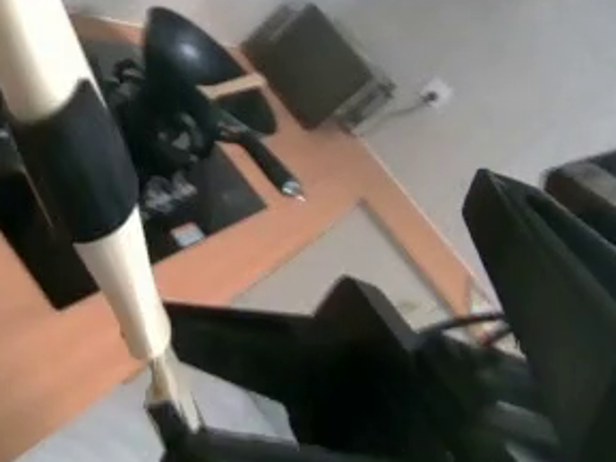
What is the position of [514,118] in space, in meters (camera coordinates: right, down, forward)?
(0.536, -0.303, 2.015)

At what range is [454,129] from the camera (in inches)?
80.85

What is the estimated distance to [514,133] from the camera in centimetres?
202.0

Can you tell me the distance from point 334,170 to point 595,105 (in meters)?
0.71

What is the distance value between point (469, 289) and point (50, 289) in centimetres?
141.9

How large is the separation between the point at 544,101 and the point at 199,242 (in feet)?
4.20

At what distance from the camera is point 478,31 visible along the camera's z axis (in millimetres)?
2000

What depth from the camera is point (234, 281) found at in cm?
106.8

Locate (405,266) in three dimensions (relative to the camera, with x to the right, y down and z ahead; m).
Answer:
(0.227, 0.087, 1.807)

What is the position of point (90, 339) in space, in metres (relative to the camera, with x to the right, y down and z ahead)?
(-0.227, 0.114, 0.699)

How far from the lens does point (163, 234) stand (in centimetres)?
94.3

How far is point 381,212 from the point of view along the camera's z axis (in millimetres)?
1841

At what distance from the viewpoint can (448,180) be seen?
207.8 centimetres

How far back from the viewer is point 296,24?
6.142 ft

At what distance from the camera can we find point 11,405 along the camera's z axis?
546 millimetres
